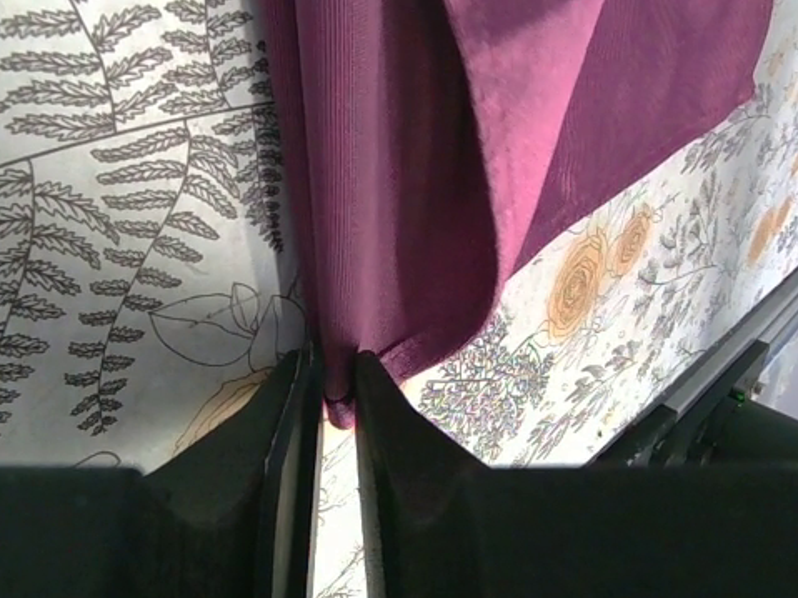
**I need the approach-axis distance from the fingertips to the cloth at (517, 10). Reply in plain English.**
About 0.064 m, forward only.

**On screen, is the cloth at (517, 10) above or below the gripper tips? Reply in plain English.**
The cloth at (517, 10) appears above the gripper tips in the photo.

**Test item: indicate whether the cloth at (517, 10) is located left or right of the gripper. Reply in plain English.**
Right, no doubt.

